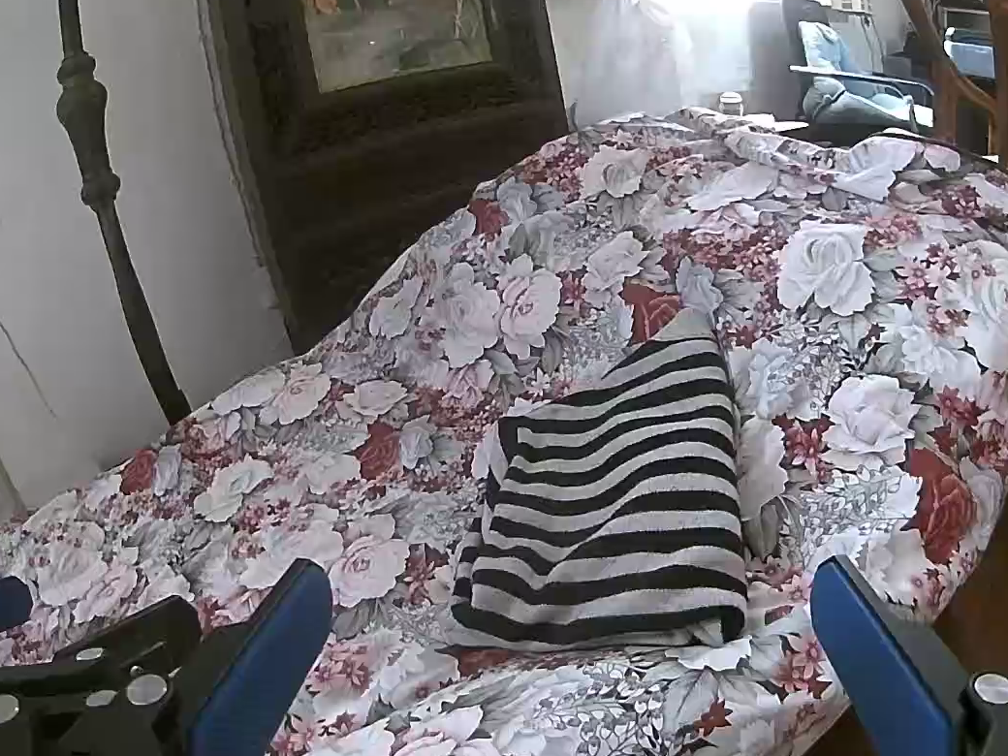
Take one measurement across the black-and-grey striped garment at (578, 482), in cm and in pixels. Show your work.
True size ≈ 17.1 cm
Opposite edges: (487, 488), (738, 474)
Size in the image = √((738 − 487)² + (488 − 474)²) = 251 px
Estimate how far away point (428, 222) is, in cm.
92.5
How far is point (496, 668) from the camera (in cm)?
32.6
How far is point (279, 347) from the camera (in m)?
1.05
